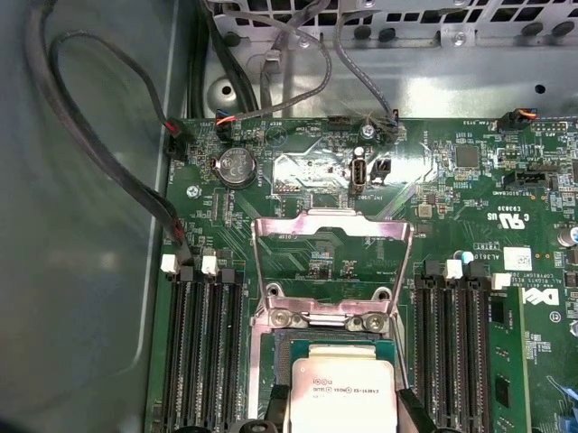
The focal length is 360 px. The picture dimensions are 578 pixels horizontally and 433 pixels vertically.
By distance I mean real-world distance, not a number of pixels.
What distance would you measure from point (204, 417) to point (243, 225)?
0.321 feet

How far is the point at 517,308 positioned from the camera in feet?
0.476

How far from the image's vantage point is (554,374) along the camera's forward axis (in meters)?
0.168

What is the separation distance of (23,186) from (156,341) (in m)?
0.107

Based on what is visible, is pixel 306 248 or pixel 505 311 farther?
pixel 306 248

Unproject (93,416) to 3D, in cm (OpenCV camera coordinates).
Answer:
(-8.1, 8.1, 14.5)

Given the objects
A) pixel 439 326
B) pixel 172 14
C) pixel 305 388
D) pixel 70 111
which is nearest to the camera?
pixel 70 111

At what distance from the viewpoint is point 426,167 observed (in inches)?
7.47

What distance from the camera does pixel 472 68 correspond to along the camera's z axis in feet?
0.694

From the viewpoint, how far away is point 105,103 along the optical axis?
147 millimetres

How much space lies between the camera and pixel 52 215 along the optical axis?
12.0 centimetres

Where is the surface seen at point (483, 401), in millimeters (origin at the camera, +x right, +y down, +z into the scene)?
(91, 85, 165)

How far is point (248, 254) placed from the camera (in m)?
0.189

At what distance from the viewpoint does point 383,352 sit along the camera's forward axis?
0.155m

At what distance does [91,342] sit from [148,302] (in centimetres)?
4.4

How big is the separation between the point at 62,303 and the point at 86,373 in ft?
0.112

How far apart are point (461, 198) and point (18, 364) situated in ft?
0.647

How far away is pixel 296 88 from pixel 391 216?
0.099 meters

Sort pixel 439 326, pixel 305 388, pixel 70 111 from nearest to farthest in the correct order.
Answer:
pixel 70 111, pixel 305 388, pixel 439 326

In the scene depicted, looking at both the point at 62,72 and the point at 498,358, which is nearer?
the point at 62,72

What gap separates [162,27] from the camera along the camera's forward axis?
0.639ft

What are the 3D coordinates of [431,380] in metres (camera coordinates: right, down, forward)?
(0.068, 0.076, 0.169)

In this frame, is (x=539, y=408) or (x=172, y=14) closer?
(x=539, y=408)
